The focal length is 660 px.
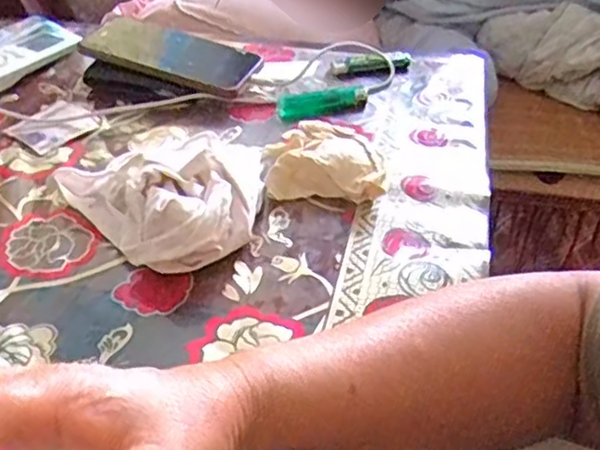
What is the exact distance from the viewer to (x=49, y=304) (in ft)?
1.418

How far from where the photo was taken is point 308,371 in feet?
0.924

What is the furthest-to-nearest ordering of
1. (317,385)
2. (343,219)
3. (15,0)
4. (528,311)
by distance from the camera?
1. (15,0)
2. (343,219)
3. (528,311)
4. (317,385)

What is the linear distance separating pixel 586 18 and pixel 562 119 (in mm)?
148

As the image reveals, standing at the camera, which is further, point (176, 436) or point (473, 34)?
point (473, 34)

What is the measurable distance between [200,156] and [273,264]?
0.091 meters

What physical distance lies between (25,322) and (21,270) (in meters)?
0.052

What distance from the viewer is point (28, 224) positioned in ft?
1.617

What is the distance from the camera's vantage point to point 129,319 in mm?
422

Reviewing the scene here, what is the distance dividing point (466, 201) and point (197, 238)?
8.63 inches

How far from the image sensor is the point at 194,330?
41.5 cm

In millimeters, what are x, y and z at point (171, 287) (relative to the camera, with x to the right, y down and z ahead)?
(-88, 43, 444)

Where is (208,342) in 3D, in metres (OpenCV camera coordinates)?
(-0.057, 0.073, 0.407)

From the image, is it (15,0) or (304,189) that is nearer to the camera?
(304,189)

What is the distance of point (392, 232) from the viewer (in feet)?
1.605

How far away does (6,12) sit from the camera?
789 millimetres

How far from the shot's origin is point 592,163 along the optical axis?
0.846 metres

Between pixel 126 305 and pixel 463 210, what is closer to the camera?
pixel 126 305

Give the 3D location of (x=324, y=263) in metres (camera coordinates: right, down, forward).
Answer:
(0.017, 0.027, 0.462)

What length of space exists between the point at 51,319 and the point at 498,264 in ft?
2.191

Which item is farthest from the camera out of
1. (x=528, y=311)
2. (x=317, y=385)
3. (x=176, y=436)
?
(x=528, y=311)

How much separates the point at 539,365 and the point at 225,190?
0.741 feet

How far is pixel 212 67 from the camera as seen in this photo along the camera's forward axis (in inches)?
25.27
